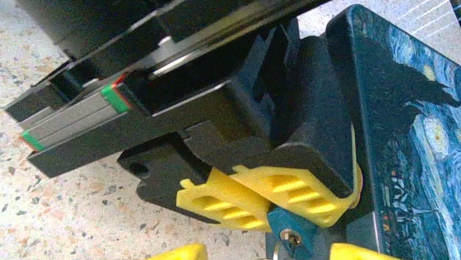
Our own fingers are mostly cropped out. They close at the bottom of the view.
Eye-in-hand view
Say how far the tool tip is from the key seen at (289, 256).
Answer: About 0.028 m.
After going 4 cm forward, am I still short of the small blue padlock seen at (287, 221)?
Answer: no
